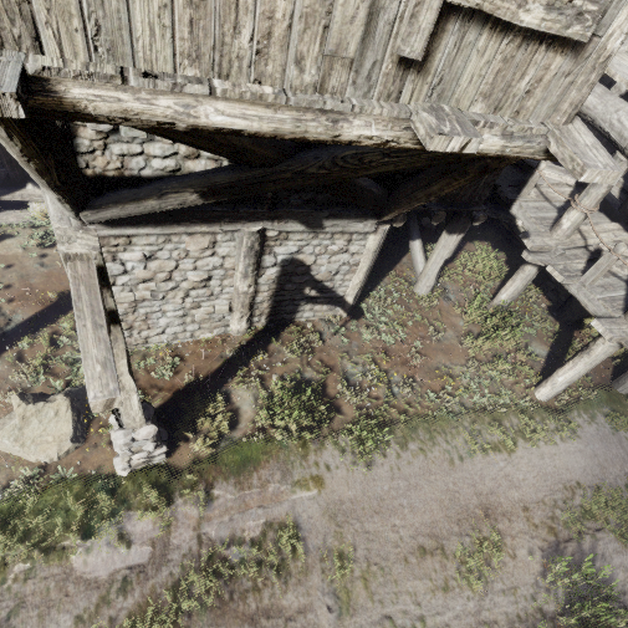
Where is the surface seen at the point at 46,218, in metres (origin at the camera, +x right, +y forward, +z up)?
(-6.44, 10.11, 2.26)

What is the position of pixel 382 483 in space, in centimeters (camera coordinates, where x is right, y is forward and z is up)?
(124, 689, -306)

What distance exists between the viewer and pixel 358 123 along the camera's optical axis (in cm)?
324

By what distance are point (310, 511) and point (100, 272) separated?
5025 mm

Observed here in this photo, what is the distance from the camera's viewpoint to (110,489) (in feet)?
20.7

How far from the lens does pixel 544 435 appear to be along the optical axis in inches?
318

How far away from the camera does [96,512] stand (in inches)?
238

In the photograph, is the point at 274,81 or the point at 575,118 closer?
the point at 274,81

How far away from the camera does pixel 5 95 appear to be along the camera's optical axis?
221cm

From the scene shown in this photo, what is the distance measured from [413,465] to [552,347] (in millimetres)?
5531

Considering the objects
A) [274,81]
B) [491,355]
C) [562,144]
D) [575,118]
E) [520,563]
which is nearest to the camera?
[274,81]

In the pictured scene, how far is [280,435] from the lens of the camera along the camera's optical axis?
7.16m

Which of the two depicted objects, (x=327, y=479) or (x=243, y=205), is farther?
(x=327, y=479)

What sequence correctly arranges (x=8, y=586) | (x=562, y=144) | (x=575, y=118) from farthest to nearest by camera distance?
(x=8, y=586) > (x=575, y=118) > (x=562, y=144)

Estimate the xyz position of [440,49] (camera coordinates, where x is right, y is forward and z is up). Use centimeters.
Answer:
(95, 309, 194)

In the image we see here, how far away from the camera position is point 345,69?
9.80 feet

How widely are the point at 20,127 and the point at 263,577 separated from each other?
612 cm

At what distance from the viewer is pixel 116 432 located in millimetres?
5853

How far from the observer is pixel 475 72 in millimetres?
3319

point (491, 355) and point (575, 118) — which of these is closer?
point (575, 118)

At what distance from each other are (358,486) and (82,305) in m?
5.50

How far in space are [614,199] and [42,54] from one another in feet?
38.3

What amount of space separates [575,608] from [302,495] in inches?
192
